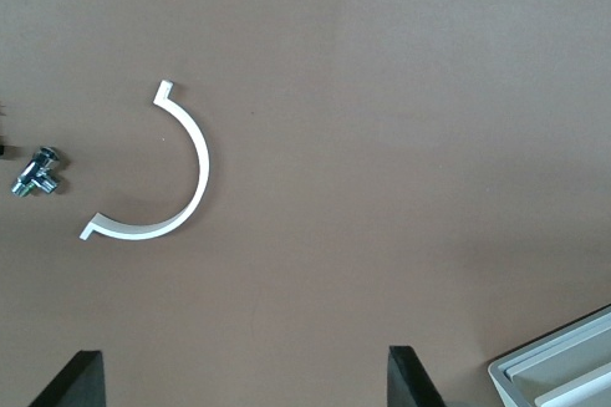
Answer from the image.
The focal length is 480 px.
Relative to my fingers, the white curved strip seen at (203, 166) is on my left.
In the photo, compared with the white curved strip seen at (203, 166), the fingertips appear lower.
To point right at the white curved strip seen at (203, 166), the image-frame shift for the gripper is up.
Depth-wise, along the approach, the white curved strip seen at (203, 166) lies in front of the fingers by 0.363 m.
